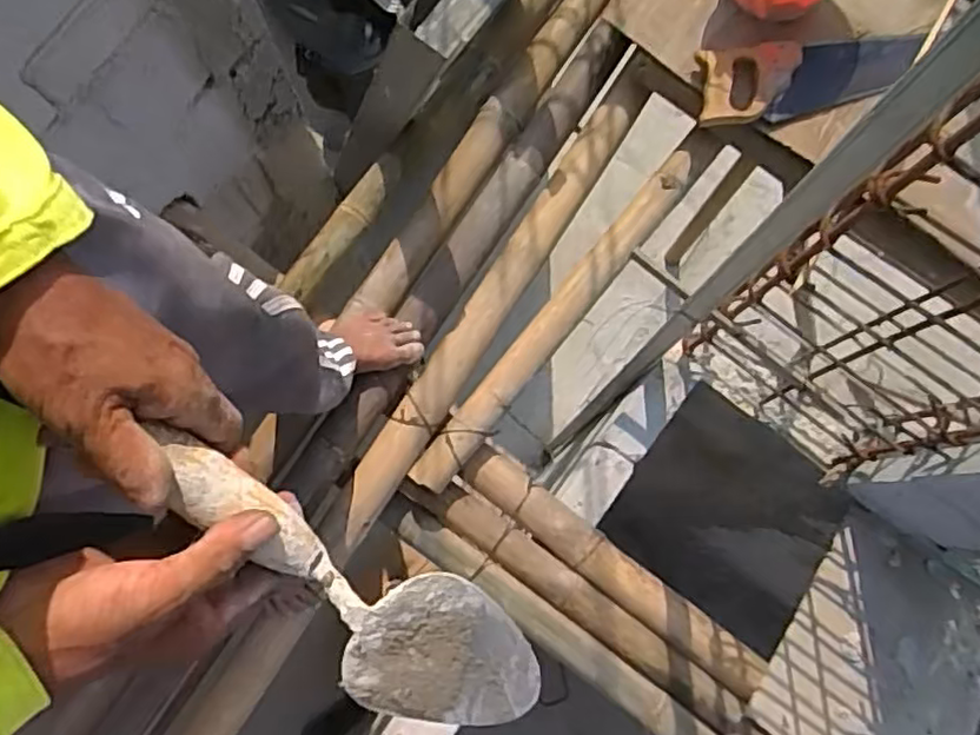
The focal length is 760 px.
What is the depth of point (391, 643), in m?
0.357
